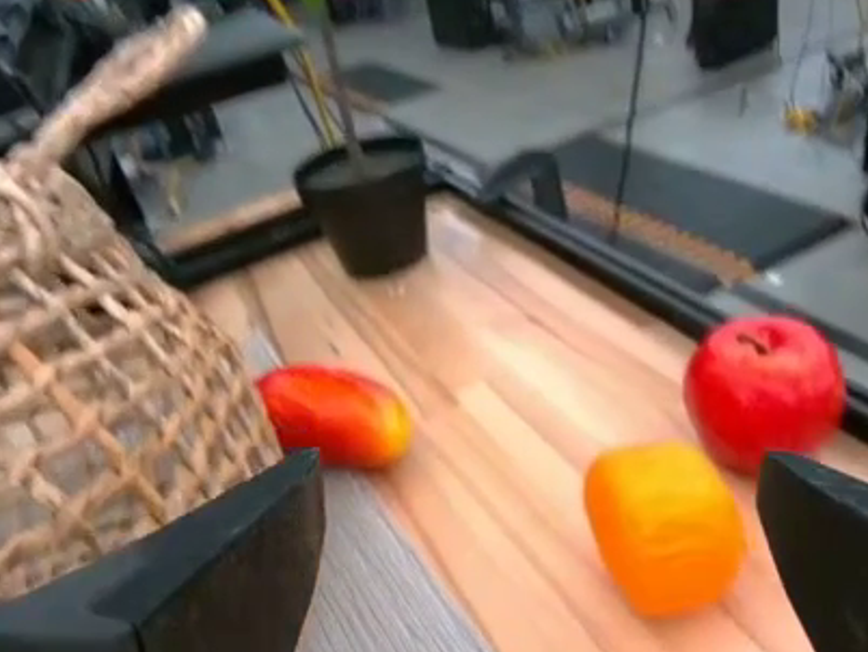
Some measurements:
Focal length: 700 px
1. Which edge should a side-to-side scan start from, right or left, if the orange at (661, 510) is meant to come ahead of the red fruit at (335, 413)?
right
2. After mirroring the image horizontally, which of the two has the smaller x coordinate, the orange at (661, 510) or the red fruit at (335, 413)?
the orange
3. Were the photo reflected across its horizontal midline, where would the red apple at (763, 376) end up, right or left?
right
